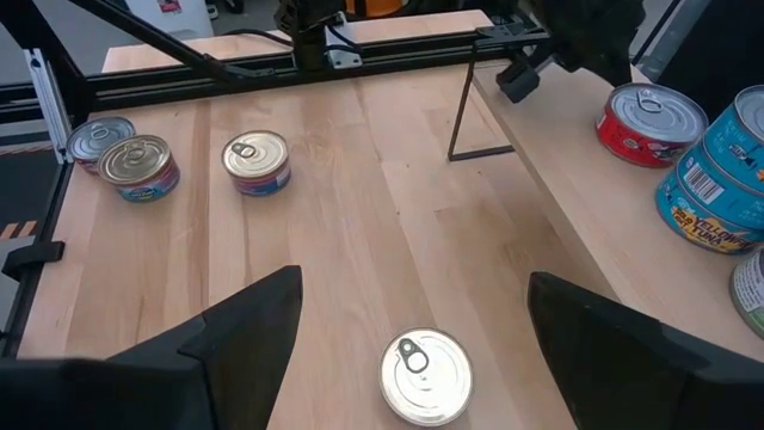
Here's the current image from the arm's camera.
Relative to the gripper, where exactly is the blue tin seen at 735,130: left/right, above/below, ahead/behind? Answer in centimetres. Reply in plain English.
Head 22.2 cm right, 2.0 cm up and 16.1 cm forward.
